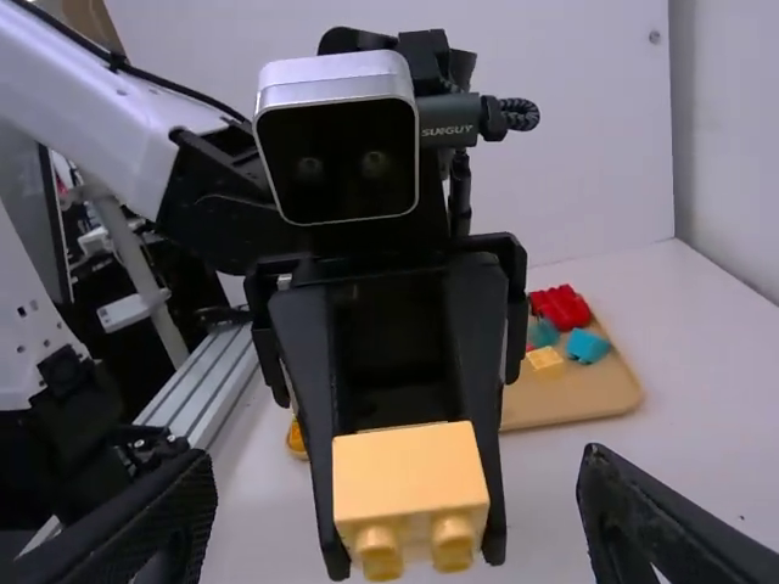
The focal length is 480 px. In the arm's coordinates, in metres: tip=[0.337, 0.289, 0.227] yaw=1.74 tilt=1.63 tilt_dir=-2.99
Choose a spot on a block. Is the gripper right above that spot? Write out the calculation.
Block: at (410, 488)
Spot straight below the gripper: (399, 490)
Gap right in the picture ≈ 0.002 m
Gap up in the picture ≈ 0.001 m
Picture right, in the arm's axes = (cos(yaw), sin(yaw)) = (cos(1.74), sin(1.74)) = (-0.168, 0.986)
Picture up, in the arm's axes = (-sin(yaw), cos(yaw)) = (-0.986, -0.168)
Move = gap right × picture right + gap up × picture up = 0.002 × (-0.168, 0.986) + 0.001 × (-0.986, -0.168) = (-0.001, 0.002) m
Target = tip + move = (0.337, 0.289) + (-0.001, 0.002) = (0.336, 0.291) m
Distance to move = √((-0.001)² + 0.002²) = 0.002 m
Lined up (within 0.02 m)? 0.002 < 0.02, so yes
